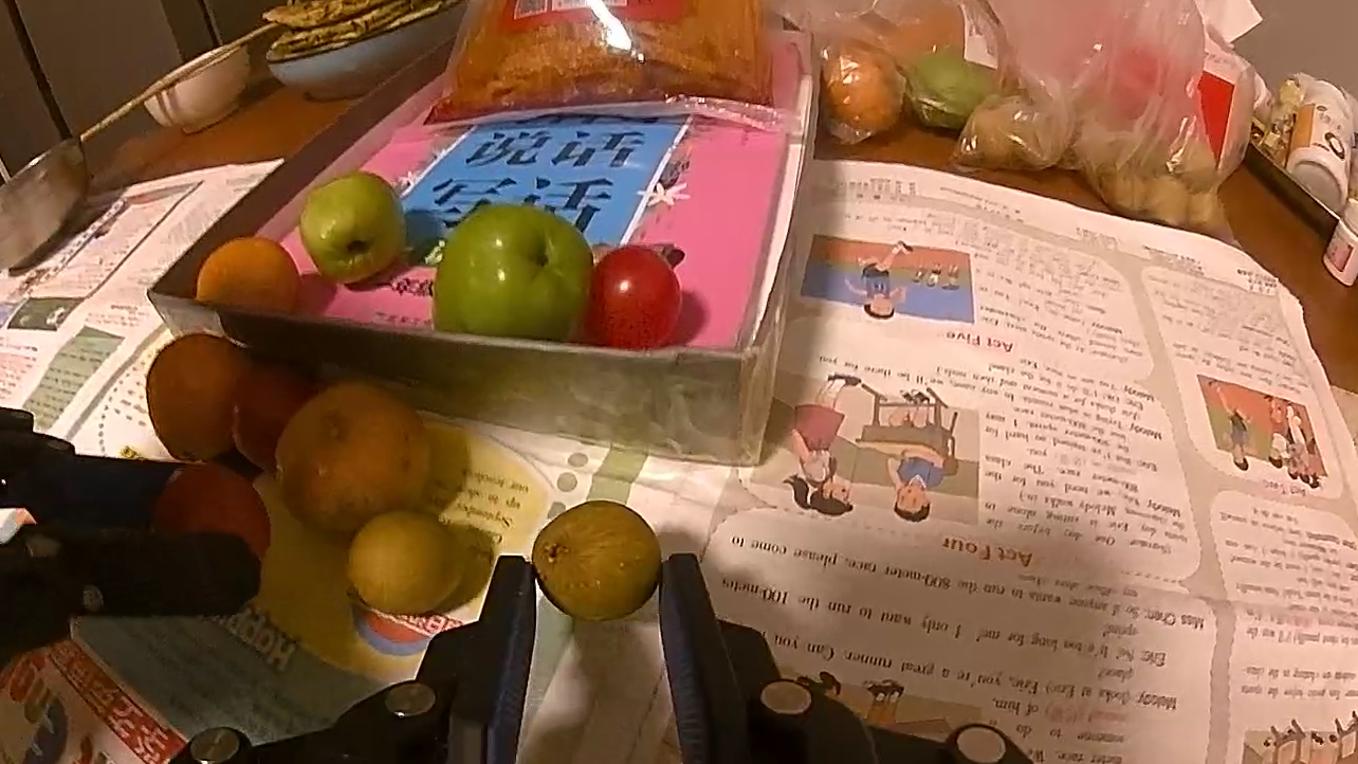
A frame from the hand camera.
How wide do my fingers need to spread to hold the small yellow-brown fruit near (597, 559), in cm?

About 2.3 cm

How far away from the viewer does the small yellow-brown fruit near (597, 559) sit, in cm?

About 11.0 cm

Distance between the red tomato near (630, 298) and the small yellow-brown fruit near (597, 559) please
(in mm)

About 79 mm

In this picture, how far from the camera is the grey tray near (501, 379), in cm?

About 16.2 cm

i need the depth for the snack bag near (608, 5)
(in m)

About 0.266 m

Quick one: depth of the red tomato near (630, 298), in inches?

About 6.6 in

